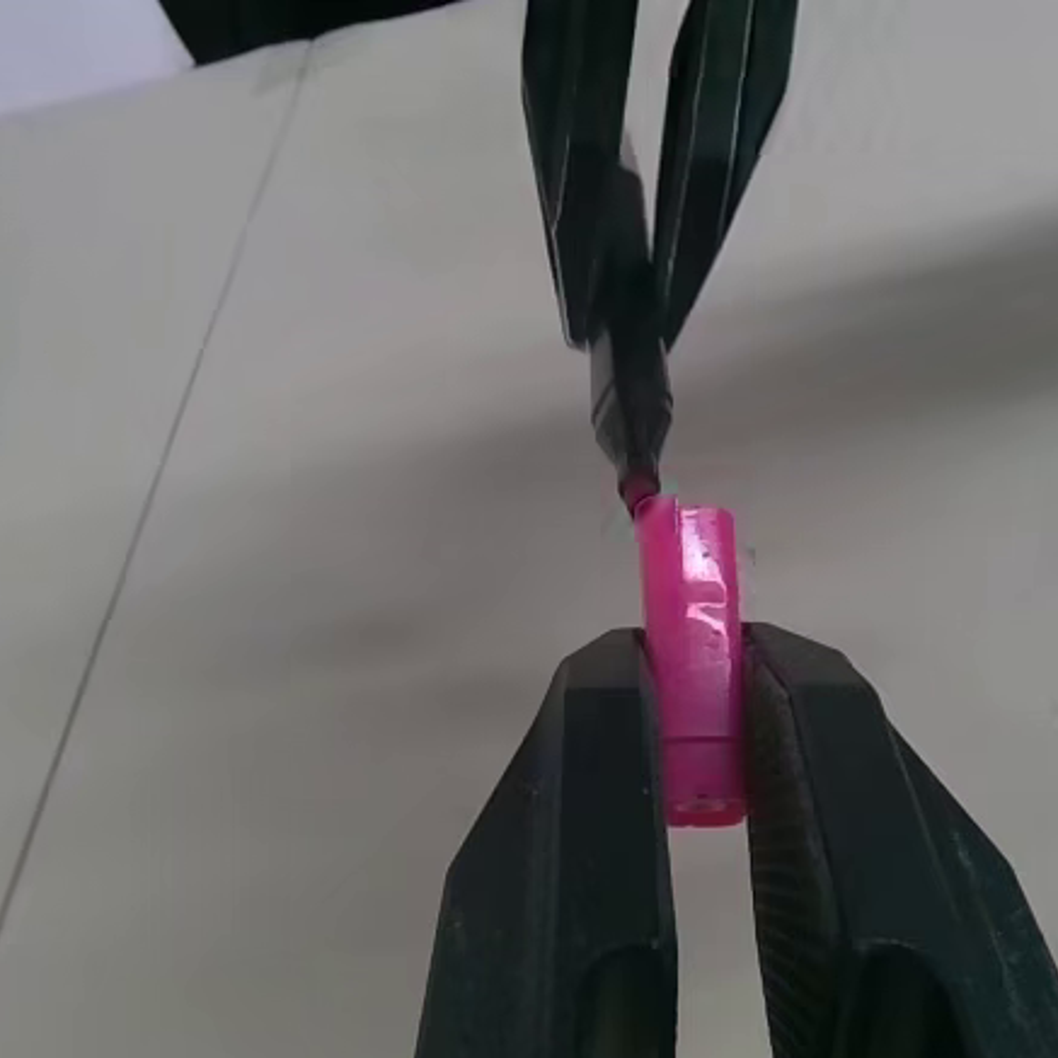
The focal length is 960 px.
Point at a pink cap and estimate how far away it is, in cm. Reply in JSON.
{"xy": [683, 538], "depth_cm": 10.0}
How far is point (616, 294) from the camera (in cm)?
11.8
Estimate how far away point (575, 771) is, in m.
0.07
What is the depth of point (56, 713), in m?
0.24
